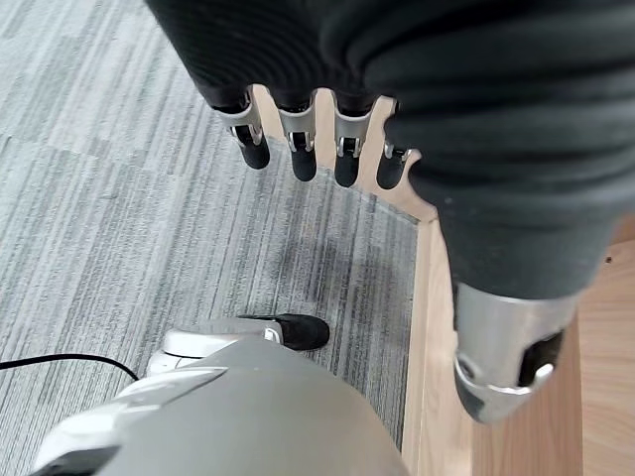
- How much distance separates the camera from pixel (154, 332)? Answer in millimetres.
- That's 554 millimetres.
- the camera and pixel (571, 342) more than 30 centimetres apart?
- Yes
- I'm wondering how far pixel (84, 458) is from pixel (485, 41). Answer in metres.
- Close to 0.191 metres.
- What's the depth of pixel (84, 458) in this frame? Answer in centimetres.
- Approximately 13.0 centimetres.
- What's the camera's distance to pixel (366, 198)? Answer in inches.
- It's roughly 27.4 inches from the lens.
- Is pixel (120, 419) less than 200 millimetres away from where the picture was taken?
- Yes
